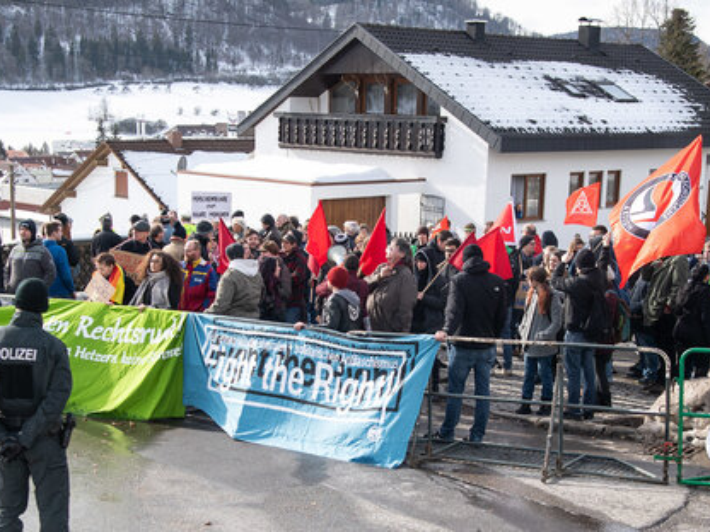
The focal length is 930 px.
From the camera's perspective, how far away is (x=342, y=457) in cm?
826

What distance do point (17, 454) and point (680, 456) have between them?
511 centimetres

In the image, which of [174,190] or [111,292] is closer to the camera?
[111,292]

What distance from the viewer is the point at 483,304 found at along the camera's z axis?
8581mm

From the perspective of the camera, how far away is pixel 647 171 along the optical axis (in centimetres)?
2677

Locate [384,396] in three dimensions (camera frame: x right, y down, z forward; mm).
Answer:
(263, 1144, 8160)

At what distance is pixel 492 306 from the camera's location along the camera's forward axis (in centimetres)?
863

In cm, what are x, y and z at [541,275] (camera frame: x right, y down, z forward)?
(190, 10, 941)

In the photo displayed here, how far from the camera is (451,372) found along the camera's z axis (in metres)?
8.70

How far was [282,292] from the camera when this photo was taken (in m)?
10.6

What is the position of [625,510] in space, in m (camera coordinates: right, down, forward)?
(2.12, 1.92, 7.24)

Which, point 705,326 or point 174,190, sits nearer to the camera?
point 705,326

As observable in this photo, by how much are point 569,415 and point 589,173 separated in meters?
16.9

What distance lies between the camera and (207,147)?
176 feet

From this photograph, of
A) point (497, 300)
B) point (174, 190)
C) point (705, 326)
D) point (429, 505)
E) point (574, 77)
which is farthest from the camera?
point (174, 190)

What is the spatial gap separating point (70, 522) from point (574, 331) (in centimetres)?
517

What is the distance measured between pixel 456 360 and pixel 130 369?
329cm

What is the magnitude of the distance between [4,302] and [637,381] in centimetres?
859

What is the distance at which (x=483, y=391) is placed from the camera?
28.7 ft

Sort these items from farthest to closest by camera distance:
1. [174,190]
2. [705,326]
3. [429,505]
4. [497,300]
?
1. [174,190]
2. [705,326]
3. [497,300]
4. [429,505]

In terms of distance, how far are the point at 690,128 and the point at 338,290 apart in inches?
842

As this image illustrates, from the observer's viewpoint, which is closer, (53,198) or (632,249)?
(632,249)

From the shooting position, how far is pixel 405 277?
932 cm
